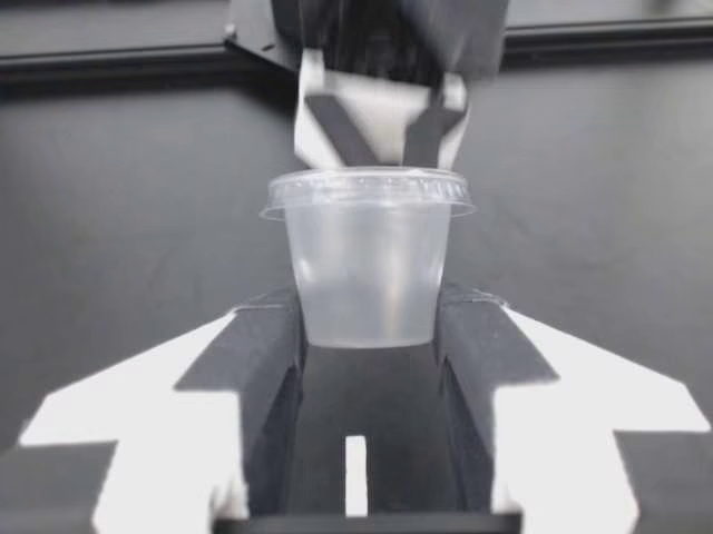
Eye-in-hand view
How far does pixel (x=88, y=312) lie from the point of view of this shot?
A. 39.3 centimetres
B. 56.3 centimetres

A

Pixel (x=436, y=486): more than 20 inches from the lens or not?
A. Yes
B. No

B

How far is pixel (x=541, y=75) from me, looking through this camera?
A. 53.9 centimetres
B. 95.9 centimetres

A

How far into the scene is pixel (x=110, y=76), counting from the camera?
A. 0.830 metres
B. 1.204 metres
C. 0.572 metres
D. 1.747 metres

C

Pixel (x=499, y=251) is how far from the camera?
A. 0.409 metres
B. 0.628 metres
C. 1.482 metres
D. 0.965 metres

A

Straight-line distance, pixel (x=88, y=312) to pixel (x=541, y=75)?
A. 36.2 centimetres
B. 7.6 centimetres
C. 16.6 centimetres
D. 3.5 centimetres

A

